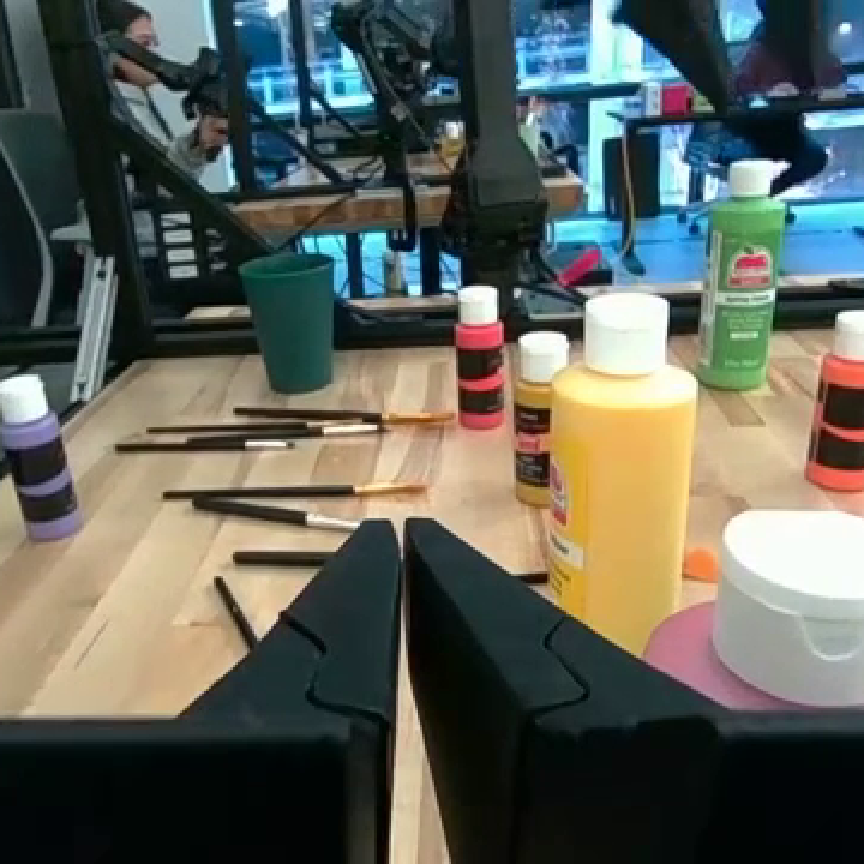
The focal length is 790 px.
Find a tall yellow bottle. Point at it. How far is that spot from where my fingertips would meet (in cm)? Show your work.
Where the fingertips would meet: at (416, 563), depth ≈ 10.9 cm
Tall yellow bottle: at (622, 397), depth ≈ 25.9 cm
Ahead = object depth − fingertip depth = 25.9 − 10.9 = 15.0 cm
Right of the fingertips ≈ 8.3 cm
Down from the fingertips ≈ -2.9 cm
Distance = √(ahead² + right² + down²) = √(15.0² + 8.3² + (-2.9)²) = 17.4 cm
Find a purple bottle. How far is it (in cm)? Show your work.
Pixel: (32, 428)
Edges: (16, 379), (58, 539)
Size in the image = √((58 − 16)² + (539 − 379)²) = 165 px
Real size ≈ 10.2 cm
Depth = focal length × real size ÷ size in the image = 790 × 10.2 ÷ 165 = 48.8 cm
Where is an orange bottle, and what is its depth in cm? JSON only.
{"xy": [858, 363], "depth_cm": 42.0}
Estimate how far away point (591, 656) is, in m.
0.07
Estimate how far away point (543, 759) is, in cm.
5.8
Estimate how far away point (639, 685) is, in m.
0.06
